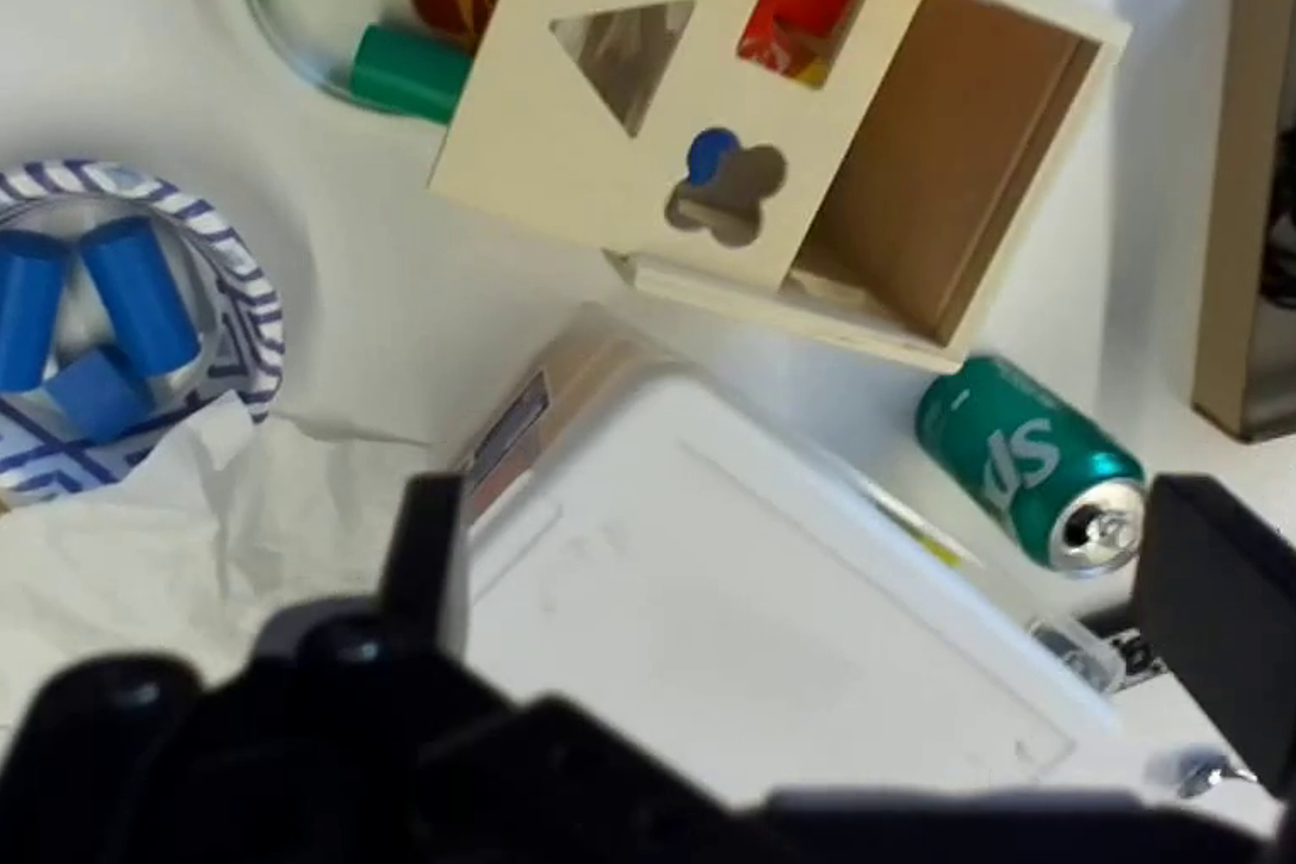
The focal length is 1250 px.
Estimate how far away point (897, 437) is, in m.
0.656
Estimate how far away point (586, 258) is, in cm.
56.7
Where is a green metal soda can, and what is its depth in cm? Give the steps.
Pixel: (1026, 454)
Opposite edges: (991, 511), (1085, 418)
Span in pixels = sqrt((1085 - 991)^2 + (511 - 418)^2) = 132 px
Actual span ≈ 6.0 cm
Depth = focal length * actual span / span in pixels = 1250 * 6.0 / 132 = 56.8 cm
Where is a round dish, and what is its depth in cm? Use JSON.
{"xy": [7, 440], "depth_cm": 51.3}
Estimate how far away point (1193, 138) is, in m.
0.621
